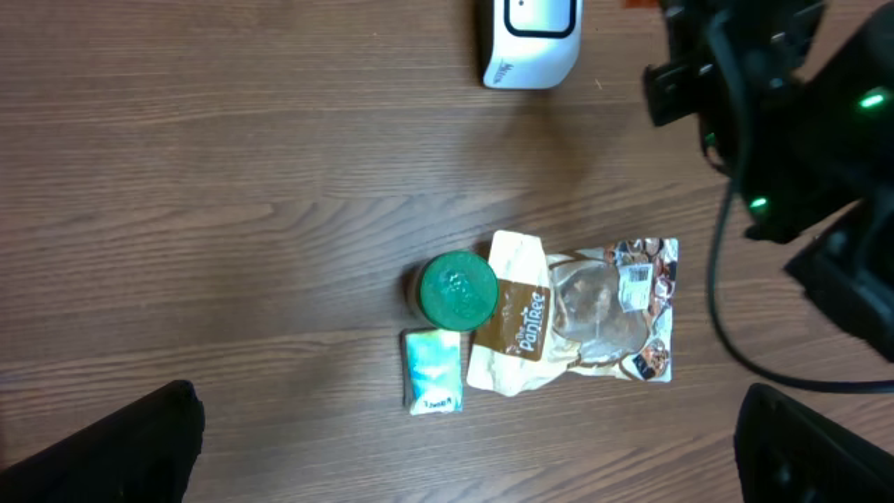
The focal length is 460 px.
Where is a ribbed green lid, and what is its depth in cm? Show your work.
Location: (457, 284)
Endpoints: (419, 291), (497, 291)
Size in the image = 497 − 419 = 78 px
True size ≈ 6.5 cm
Depth = focal length × true size / size in the image = 460 × 6.5 / 78 = 38.3 cm
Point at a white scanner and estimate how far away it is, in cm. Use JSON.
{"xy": [528, 28], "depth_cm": 42.4}
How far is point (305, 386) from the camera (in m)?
0.42
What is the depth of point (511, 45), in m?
0.42
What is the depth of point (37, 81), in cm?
39.3
